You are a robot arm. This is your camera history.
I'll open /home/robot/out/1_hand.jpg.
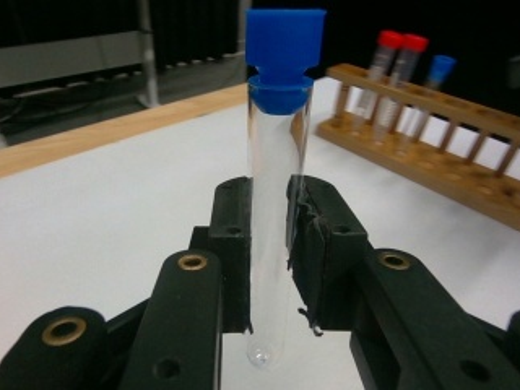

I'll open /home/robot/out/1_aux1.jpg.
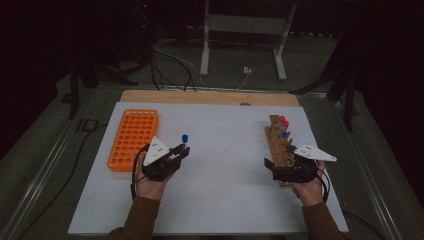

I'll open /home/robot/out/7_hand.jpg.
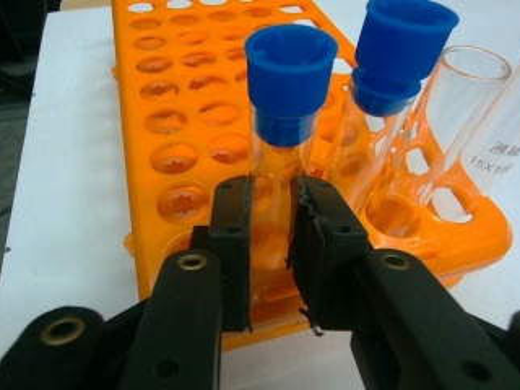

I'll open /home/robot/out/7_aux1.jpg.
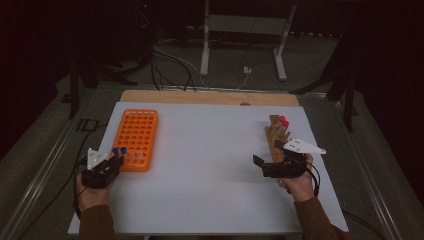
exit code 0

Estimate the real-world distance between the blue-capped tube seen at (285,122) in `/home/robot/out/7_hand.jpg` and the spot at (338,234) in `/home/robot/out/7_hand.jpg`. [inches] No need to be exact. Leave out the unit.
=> 1
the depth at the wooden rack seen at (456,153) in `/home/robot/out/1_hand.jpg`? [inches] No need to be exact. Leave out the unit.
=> 17
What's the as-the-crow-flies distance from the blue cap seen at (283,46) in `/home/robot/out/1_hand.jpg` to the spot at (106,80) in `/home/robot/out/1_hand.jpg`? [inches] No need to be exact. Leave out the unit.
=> 92
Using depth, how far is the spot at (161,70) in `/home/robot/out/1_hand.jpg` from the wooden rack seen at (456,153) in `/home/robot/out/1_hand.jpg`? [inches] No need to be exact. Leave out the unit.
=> 87
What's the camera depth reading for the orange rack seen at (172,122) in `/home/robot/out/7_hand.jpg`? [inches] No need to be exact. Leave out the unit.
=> 6
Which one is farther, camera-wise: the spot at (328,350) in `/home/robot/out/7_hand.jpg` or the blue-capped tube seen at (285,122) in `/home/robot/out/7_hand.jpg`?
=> spot at (328,350) in `/home/robot/out/7_hand.jpg`
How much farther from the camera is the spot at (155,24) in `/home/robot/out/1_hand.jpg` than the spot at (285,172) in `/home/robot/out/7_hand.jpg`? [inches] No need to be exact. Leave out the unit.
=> 80
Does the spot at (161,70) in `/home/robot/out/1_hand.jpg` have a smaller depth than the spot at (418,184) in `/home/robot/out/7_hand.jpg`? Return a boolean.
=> False
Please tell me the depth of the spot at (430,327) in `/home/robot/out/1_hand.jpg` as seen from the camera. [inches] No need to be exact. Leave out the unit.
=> 2
